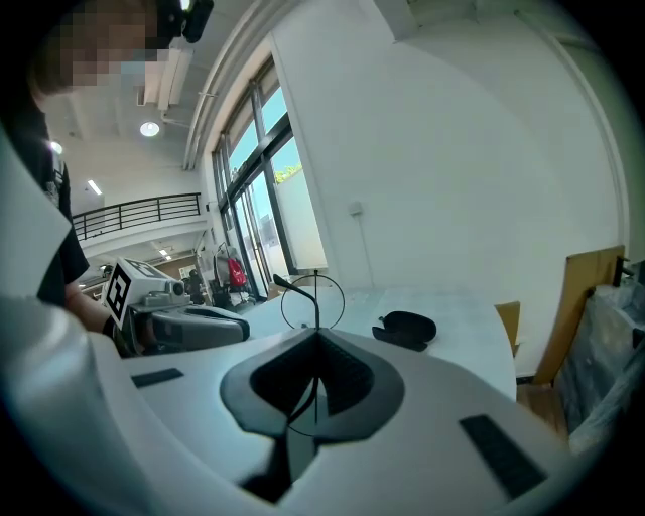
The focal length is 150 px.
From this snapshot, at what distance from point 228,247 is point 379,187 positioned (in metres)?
3.112

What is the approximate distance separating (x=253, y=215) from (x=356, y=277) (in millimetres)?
2230

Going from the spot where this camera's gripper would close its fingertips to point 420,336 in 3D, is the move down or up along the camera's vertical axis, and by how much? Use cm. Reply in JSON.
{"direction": "down", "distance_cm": 16.7}

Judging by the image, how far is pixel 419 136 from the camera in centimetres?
64.6

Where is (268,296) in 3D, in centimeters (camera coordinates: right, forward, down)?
(-65.8, 181.4, 53.1)

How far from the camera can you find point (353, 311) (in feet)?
2.005

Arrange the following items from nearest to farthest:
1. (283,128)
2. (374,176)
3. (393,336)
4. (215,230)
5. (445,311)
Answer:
(393,336)
(445,311)
(374,176)
(283,128)
(215,230)

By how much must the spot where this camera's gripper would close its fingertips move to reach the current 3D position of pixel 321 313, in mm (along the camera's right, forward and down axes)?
(12, 560, 218)

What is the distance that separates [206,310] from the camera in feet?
0.537

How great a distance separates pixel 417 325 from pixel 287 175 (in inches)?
81.07

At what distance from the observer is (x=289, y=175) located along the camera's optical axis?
182.5 centimetres

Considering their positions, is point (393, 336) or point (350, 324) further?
point (350, 324)

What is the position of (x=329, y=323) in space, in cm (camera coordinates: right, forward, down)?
(3.2, 57.4, 27.3)

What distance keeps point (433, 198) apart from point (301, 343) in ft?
3.173

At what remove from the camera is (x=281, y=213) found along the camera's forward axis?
2067mm

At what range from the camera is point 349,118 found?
873mm

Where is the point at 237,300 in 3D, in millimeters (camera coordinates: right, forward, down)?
(-1756, 2886, 973)

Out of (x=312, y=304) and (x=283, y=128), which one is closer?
(x=312, y=304)

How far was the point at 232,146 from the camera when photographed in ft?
9.376

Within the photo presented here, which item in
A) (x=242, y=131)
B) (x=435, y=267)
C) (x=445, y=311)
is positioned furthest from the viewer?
(x=242, y=131)

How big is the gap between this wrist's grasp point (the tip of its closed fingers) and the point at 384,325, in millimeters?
430

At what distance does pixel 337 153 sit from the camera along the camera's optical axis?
1.015 metres

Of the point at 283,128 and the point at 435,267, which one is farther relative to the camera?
the point at 283,128

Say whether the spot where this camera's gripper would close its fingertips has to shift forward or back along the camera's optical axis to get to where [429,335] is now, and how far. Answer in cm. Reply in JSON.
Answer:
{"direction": "forward", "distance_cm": 21.3}

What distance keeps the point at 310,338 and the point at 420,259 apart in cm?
96.1

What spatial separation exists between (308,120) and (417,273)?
1528mm

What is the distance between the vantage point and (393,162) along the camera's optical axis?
2.598 ft
